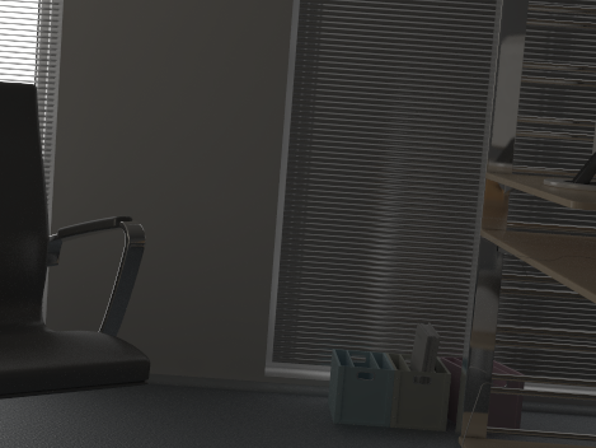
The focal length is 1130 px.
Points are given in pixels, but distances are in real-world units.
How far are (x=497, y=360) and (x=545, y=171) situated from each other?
118cm

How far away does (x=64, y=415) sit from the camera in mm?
3554

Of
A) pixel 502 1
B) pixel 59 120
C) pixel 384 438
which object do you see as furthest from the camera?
pixel 59 120

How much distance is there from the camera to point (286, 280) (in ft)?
13.5

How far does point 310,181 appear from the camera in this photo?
4.07m

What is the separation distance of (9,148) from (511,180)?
1248 mm

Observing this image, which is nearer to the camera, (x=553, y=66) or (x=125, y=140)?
(x=553, y=66)

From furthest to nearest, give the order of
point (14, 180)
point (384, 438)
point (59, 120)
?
1. point (59, 120)
2. point (384, 438)
3. point (14, 180)

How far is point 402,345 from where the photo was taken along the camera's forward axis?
4.16 m

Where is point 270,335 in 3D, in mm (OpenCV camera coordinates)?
(-105, 414, 4201)

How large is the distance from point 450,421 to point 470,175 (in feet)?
2.88

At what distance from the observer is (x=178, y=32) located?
391 cm

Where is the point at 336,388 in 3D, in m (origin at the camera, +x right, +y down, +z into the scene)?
(0.12, 0.54, 3.75)

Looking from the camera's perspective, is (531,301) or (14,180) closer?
(14,180)

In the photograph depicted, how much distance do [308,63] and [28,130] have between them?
1.63 m

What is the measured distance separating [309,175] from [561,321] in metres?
1.06

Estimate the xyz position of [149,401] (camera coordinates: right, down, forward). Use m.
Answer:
(-0.50, 0.60, 3.80)

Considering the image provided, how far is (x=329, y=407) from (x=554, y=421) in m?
0.79

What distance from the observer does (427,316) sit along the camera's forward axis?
4.15m

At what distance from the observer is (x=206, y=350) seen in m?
4.05

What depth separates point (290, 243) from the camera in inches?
161

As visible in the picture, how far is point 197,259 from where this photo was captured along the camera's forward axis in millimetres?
4009

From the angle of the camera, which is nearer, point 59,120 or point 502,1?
point 502,1
